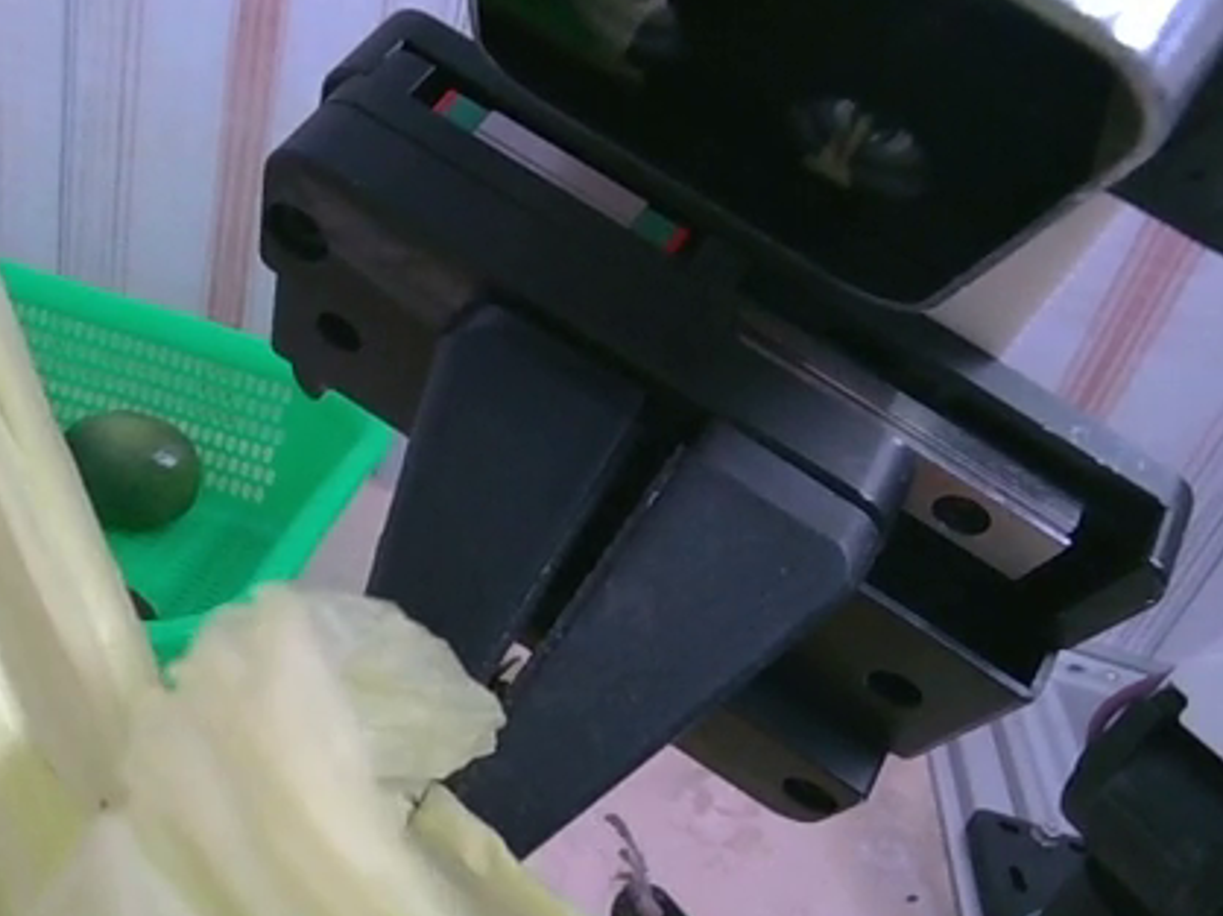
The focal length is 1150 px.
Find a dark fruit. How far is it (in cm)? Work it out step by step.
Pixel: (141, 469)
Edges: (118, 414), (163, 526)
Size in pixels = √((163 − 118)² + (526 − 414)²) = 121 px
Physical size ≈ 6.2 cm
Distance = focal length × physical size / size in pixels = 1150 × 6.2 / 121 = 58.9 cm
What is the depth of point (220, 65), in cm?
67.7
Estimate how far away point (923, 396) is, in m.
0.117
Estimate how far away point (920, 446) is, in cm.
11.4
